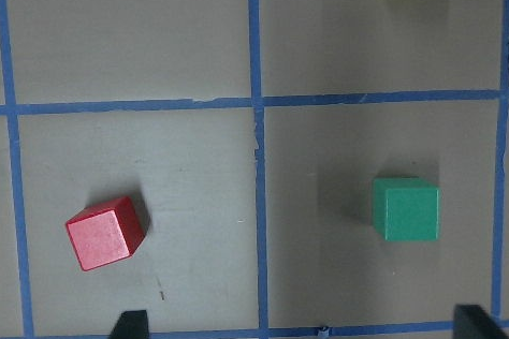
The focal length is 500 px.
How far is the fingertip position from the red block @ 106,234 in mm? A rough figure will do. Use a full sentence.
The distance separating the red block @ 106,234 from the fingertips is 320 mm.
